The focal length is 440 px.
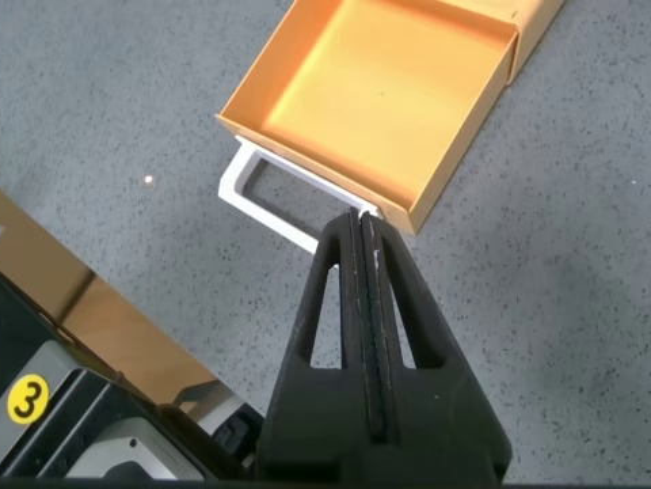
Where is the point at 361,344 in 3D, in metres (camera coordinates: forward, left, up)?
(0.080, -0.007, -0.018)

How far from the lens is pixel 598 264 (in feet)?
1.079

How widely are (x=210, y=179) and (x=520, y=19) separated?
0.990 ft

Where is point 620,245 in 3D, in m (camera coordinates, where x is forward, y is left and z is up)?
(0.328, -0.221, -0.001)

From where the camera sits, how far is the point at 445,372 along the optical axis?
0.075 metres

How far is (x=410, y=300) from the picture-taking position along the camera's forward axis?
0.092 metres

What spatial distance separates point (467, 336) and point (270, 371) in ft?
0.538

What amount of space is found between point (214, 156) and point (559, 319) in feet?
1.133

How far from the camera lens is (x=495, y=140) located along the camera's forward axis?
1.237 feet

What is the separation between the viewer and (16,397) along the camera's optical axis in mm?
449

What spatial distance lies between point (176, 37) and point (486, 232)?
414 mm

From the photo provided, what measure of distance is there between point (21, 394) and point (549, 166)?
1.809 ft

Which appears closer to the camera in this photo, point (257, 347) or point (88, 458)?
point (257, 347)

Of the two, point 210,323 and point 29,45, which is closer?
point 210,323

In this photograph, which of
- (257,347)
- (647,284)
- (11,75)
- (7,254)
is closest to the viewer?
(647,284)

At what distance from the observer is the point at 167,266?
16.92 inches

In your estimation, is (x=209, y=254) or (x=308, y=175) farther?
(x=209, y=254)

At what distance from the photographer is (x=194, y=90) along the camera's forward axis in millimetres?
485

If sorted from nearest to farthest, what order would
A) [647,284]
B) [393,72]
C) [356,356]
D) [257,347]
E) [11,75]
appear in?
[356,356] < [647,284] < [257,347] < [393,72] < [11,75]

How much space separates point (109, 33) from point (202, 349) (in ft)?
1.384

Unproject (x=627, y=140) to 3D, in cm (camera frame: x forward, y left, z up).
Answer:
(34.8, -24.0, 8.2)

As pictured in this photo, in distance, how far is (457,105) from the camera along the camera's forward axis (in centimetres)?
38.5

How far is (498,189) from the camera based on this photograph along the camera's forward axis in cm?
36.5
